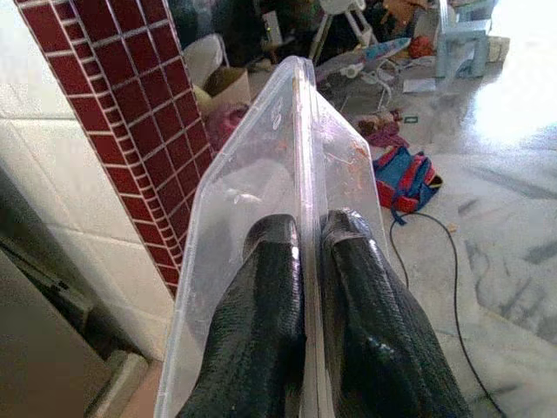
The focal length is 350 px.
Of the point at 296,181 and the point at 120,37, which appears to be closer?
the point at 296,181

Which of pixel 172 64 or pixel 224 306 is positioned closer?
pixel 224 306

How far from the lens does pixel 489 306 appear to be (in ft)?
2.939

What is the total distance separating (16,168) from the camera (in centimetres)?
60.8

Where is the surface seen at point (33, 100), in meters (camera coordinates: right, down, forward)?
(-0.316, -0.135, 0.460)

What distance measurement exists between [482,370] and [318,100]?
90.3 cm

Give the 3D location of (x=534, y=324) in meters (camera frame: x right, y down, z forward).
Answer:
(0.621, 0.289, 0.848)

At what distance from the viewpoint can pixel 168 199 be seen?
0.509 meters

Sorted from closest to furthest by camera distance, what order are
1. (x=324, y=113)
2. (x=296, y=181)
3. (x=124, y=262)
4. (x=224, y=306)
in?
(x=224, y=306), (x=296, y=181), (x=324, y=113), (x=124, y=262)

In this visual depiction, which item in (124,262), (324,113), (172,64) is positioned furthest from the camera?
(124,262)

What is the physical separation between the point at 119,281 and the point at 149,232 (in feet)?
0.955

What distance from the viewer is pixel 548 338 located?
0.822 metres

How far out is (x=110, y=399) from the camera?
857 millimetres

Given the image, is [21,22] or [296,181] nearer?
[296,181]

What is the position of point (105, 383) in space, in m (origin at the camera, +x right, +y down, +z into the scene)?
(-0.413, 0.432, 0.853)

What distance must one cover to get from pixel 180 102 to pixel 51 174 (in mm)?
251

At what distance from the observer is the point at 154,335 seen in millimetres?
872

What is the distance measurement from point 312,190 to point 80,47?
368 millimetres

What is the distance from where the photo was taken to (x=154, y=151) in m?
0.472

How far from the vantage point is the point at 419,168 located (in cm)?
130.8

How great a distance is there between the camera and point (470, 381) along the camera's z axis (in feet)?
2.584

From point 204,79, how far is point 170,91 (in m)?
0.500
